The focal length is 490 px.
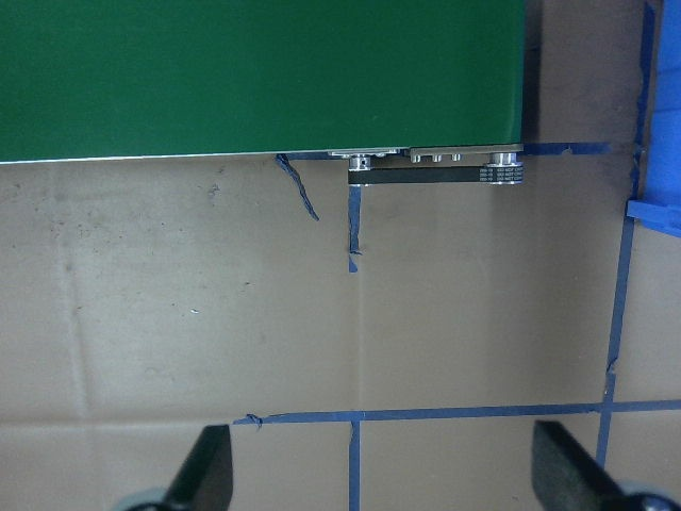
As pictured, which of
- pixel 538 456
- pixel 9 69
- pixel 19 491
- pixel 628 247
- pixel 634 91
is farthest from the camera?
pixel 19 491

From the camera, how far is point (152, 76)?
33.2cm

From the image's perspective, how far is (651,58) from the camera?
40.2 centimetres

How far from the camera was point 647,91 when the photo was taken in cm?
40.8

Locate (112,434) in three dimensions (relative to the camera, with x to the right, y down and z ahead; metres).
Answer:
(-0.215, 0.168, 0.461)

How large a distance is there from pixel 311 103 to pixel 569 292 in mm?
284

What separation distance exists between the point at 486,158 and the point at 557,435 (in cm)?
25.8

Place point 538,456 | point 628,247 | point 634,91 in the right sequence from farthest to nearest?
1. point 628,247
2. point 634,91
3. point 538,456

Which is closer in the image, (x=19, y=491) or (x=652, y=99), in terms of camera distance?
(x=652, y=99)

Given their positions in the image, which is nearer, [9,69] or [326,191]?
[9,69]

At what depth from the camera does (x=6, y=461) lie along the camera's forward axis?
46.4cm

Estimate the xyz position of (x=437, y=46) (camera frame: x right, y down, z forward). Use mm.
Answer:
(64, -141, 333)

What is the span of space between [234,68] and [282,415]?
304 millimetres

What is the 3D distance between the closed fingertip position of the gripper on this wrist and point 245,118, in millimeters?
248

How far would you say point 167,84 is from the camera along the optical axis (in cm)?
33.3

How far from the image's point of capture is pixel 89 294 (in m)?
0.43

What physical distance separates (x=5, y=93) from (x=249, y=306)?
0.24m

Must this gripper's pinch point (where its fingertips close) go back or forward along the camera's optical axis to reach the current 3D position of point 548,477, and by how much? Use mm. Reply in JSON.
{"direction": "back", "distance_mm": 26}

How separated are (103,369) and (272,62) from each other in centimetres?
31.0

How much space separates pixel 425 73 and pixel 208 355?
29.9 centimetres

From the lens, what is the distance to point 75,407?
1.490 feet

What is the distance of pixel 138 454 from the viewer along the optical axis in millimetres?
466

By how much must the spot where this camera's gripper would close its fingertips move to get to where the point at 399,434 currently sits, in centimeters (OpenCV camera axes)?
(4.2, 11.2, 30.9)

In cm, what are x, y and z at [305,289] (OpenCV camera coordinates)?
(-3.2, 3.0, 43.7)

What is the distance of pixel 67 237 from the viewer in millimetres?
420

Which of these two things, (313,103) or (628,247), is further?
(628,247)

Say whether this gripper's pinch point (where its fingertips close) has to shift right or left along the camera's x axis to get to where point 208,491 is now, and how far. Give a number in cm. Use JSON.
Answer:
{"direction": "left", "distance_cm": 4.5}
